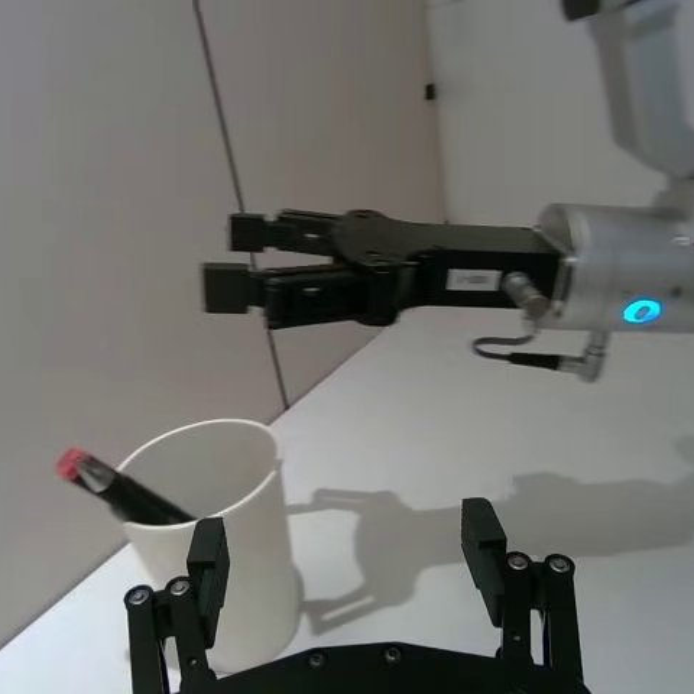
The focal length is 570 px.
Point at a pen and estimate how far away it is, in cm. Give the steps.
Location: (127, 490)
Opposite edges: (113, 512), (133, 479)
Size in the image = sqrt((133 - 113)^2 + (512 - 479)^2) = 39 px
Physical size ≈ 1.7 cm
Distance = focal length * physical size / size in the image = 570 * 1.7 / 39 = 24.8 cm
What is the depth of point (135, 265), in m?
0.400
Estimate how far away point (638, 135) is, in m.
0.234
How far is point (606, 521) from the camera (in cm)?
36.5
